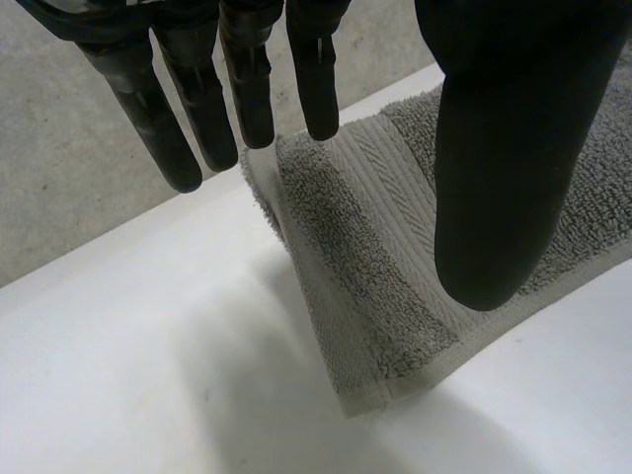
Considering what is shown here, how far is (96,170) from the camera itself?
0.601 metres

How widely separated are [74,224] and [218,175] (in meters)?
0.240

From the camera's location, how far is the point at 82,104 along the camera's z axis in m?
0.573

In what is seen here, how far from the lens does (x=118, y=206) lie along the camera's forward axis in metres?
0.629

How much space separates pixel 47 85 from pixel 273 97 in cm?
35.3

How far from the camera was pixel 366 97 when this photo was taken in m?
0.827

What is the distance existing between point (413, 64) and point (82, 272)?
30.82 inches

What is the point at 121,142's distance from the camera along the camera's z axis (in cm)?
61.1

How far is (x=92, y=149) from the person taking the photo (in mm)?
592

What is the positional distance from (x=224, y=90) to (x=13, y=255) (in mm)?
421

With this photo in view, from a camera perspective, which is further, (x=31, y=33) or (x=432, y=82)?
(x=432, y=82)

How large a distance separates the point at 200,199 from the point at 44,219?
0.231 meters

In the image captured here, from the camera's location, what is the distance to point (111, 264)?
0.523m

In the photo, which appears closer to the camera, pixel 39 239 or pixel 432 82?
pixel 39 239

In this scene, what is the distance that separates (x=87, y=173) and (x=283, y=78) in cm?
37.9

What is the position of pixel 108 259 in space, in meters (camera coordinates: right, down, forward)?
(-0.293, 0.027, 0.541)

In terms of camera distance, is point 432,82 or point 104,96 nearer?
point 104,96

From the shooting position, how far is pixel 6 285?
0.561 m

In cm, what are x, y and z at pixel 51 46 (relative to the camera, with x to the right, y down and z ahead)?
(-37.3, -27.3, 54.1)

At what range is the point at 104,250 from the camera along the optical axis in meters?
0.570

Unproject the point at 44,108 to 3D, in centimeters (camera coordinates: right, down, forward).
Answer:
(-39.1, -19.0, 55.1)
